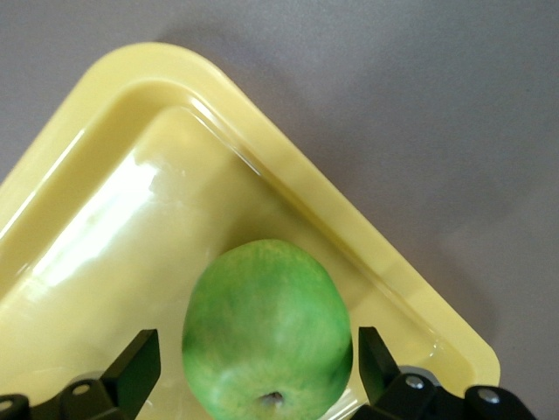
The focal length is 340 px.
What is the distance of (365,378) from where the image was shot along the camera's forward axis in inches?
5.34

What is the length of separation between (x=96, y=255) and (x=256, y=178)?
0.319 ft

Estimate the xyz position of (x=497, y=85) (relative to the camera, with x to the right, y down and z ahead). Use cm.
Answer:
(10.3, -6.0, 16.0)

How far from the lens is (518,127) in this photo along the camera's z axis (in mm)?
168

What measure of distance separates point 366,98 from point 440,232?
0.086 meters

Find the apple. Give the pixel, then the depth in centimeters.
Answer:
[266, 329], 12.4 centimeters

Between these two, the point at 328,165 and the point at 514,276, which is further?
the point at 514,276

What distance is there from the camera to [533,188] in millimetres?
180

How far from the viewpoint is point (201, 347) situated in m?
0.129

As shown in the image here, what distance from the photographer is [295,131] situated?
165mm

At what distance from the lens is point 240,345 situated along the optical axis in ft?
0.402

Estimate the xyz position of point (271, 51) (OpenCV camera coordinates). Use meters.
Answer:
(-0.005, -0.072, 0.152)

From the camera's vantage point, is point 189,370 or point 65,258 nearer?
point 189,370

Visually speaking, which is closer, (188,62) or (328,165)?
(188,62)

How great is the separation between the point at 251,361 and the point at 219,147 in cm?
9.6

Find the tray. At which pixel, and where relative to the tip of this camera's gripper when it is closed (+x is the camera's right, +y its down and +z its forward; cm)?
[131, 201], offset (-6.6, -6.5, 0.8)

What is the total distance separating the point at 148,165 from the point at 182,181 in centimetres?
1.8

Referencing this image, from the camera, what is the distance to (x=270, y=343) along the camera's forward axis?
0.123 meters

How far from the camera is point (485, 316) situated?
0.688 feet
